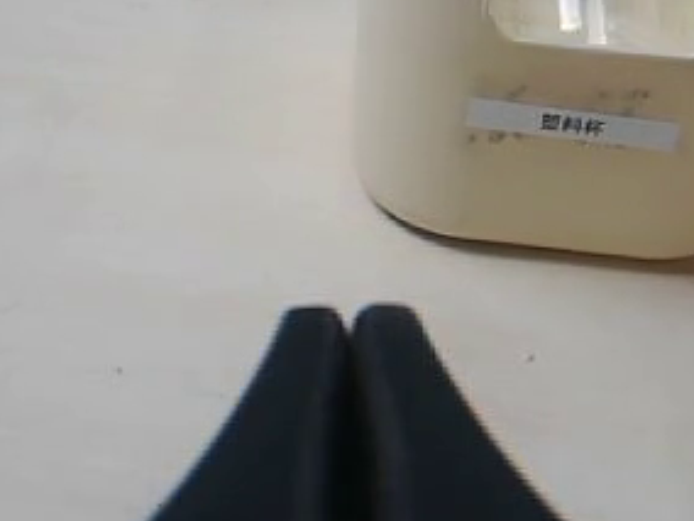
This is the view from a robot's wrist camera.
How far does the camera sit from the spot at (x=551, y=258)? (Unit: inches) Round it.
I'd say 19 inches.
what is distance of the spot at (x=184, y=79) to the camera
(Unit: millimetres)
It's roughly 570 millimetres from the lens.
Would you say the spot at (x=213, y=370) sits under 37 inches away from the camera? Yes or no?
yes
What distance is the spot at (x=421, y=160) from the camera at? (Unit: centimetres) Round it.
It's roughly 47 centimetres from the lens.
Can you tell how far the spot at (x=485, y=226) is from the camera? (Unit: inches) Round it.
The depth is 19 inches.
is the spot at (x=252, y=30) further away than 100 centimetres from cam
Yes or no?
no
